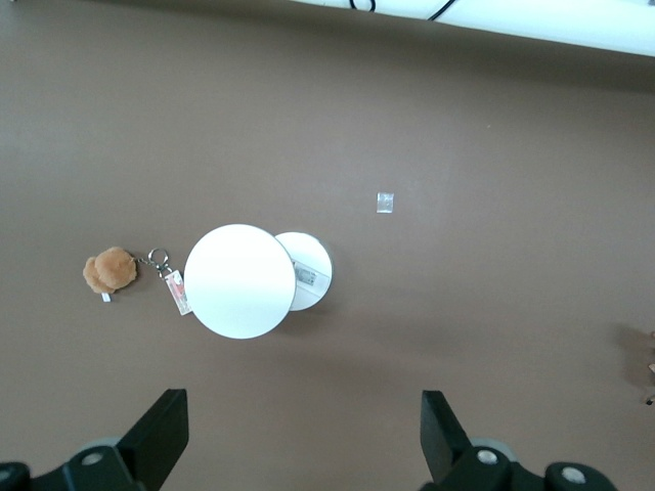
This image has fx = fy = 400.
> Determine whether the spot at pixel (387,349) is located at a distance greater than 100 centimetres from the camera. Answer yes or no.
no
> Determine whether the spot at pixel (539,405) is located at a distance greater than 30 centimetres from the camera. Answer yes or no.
yes
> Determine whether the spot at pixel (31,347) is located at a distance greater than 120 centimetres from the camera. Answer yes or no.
no
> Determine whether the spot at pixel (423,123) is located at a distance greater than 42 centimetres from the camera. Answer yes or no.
yes
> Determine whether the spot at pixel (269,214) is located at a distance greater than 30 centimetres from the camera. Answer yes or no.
yes
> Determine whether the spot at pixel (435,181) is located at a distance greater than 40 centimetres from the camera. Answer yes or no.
yes
